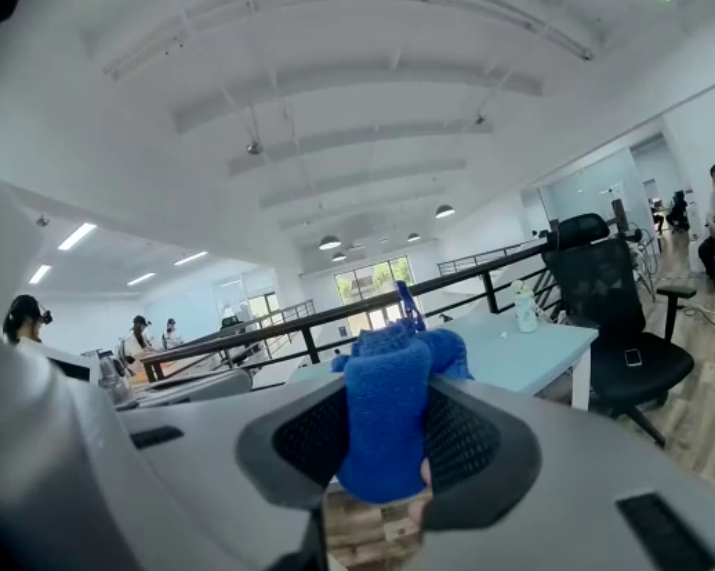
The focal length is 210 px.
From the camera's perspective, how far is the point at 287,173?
3878 mm

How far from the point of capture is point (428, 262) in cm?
731.1

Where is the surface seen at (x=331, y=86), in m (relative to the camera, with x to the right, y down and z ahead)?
(-0.393, -2.364, 1.844)

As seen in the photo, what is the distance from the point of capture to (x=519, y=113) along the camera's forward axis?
252.4 centimetres

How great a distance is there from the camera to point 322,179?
4522 mm

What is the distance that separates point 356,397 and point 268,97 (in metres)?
3.055

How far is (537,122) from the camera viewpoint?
2.220m

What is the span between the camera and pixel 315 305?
302.05 inches

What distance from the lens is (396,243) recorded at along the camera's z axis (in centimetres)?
730.7

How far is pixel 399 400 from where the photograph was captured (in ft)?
0.298

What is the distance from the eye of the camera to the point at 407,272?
24.597 feet

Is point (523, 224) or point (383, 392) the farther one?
point (523, 224)

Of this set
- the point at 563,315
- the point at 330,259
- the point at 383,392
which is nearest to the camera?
the point at 383,392

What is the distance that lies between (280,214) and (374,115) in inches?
140.63

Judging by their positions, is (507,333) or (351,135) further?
(351,135)

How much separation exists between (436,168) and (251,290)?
20.488 feet

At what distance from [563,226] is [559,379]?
1195 mm

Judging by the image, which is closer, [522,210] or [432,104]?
[432,104]

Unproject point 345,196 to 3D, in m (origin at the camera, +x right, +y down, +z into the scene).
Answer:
(-0.359, -2.409, 5.317)

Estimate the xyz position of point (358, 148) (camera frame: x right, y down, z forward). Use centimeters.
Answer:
(-5.0, -274.1, 363.1)

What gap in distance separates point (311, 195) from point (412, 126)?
2.810m

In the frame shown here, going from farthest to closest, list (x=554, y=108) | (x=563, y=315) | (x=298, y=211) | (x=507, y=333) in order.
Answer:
(x=298, y=211) → (x=554, y=108) → (x=563, y=315) → (x=507, y=333)

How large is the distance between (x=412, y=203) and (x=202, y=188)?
240.80 inches
